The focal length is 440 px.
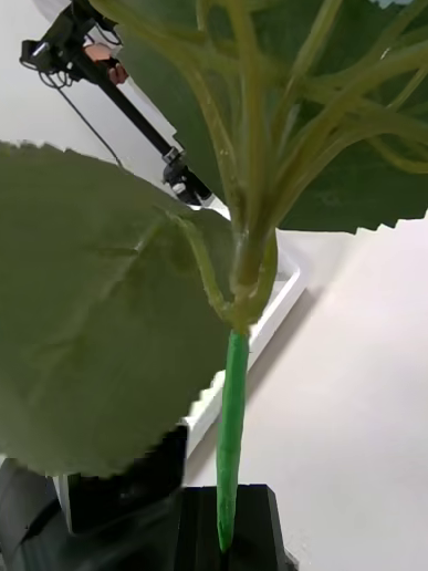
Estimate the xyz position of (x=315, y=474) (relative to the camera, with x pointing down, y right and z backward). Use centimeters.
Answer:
(18.1, 9.8, -41.6)

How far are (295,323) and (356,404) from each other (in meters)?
0.149

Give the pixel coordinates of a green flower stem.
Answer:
(229,415)

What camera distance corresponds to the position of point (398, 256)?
49.6 cm

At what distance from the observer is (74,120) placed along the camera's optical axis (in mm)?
1431

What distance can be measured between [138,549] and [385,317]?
380 millimetres

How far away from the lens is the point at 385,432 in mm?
391

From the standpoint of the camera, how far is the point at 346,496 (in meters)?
0.384

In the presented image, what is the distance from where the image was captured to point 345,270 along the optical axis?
544mm

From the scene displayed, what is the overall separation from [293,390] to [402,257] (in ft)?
0.640

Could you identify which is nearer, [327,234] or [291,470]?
[291,470]

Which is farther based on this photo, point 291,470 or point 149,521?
point 291,470

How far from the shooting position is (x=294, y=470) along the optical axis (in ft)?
1.428

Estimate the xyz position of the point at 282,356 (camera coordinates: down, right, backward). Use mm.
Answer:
(88, 85, -537)

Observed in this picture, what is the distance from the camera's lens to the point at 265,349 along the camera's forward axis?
1.857 feet

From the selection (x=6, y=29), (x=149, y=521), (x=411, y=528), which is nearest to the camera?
(x=149, y=521)

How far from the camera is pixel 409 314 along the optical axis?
0.443 metres

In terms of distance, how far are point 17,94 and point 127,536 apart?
4.951 ft
